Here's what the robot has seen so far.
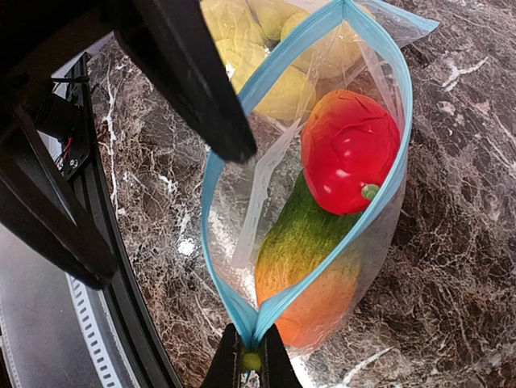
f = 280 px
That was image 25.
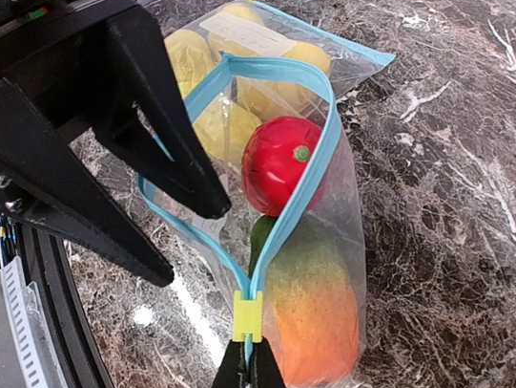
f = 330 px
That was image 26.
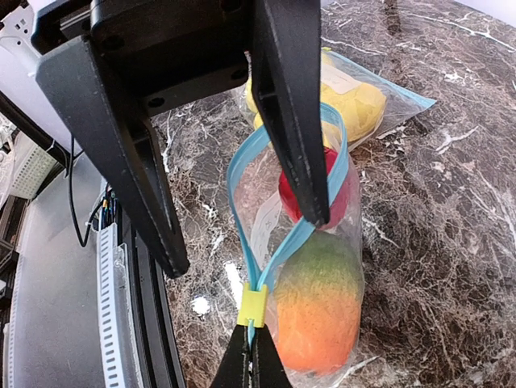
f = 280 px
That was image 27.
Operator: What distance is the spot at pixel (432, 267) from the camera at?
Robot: The spot at pixel (432, 267) is at a depth of 196 mm.
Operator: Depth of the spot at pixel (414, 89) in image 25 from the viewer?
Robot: The estimated depth of the spot at pixel (414, 89) in image 25 from the camera is 194 mm.
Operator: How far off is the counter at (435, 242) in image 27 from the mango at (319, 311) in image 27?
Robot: The distance separating the mango at (319, 311) in image 27 and the counter at (435, 242) in image 27 is roughly 147 mm.
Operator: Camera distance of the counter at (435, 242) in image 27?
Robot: Measured from the camera, the counter at (435, 242) in image 27 is 205 mm away.
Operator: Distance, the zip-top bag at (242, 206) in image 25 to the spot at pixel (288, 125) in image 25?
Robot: Straight-line distance, the zip-top bag at (242, 206) in image 25 to the spot at pixel (288, 125) in image 25: 77 mm.
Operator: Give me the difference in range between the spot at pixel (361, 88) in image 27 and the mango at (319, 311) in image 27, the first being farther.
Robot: Relative to the camera, the spot at pixel (361, 88) in image 27 is deeper than the mango at (319, 311) in image 27 by 129 mm.
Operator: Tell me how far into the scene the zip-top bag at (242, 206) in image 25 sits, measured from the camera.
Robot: The distance between the camera and the zip-top bag at (242, 206) in image 25 comes out to 232 mm.
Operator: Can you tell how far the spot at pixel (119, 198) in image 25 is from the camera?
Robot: The spot at pixel (119, 198) in image 25 has a depth from the camera of 297 mm.
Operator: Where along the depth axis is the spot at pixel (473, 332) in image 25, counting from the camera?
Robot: Seen from the camera, the spot at pixel (473, 332) in image 25 lies at a depth of 136 mm.
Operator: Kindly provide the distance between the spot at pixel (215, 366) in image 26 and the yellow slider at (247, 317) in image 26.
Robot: Measured point to point, the spot at pixel (215, 366) in image 26 and the yellow slider at (247, 317) in image 26 are 172 mm apart.
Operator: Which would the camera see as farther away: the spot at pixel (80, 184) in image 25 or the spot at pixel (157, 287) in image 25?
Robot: Comparing how far the spot at pixel (80, 184) in image 25 and the spot at pixel (157, 287) in image 25 are from the camera, the farther is the spot at pixel (80, 184) in image 25.
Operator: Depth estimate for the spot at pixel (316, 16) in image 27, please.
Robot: Seen from the camera, the spot at pixel (316, 16) in image 27 lies at a depth of 67 mm.
